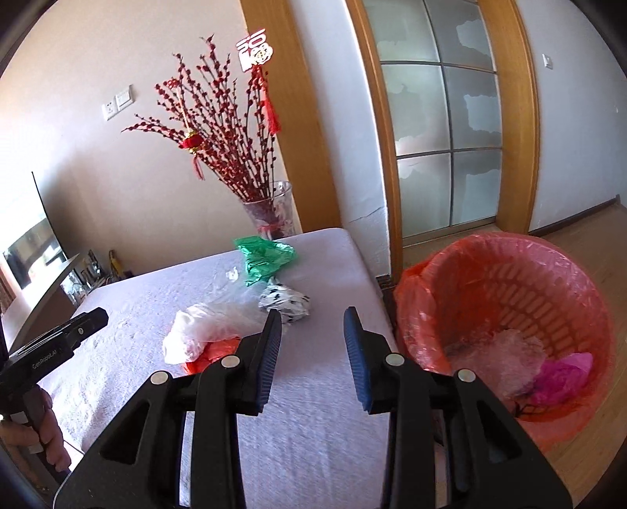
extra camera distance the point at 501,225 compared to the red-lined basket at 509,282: 40.1 inches.
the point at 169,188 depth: 32.6 inches.
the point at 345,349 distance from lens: 8.4 inches.
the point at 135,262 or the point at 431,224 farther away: The point at 431,224.
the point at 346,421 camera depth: 6.1 inches.
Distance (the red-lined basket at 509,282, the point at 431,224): 47.2 inches.
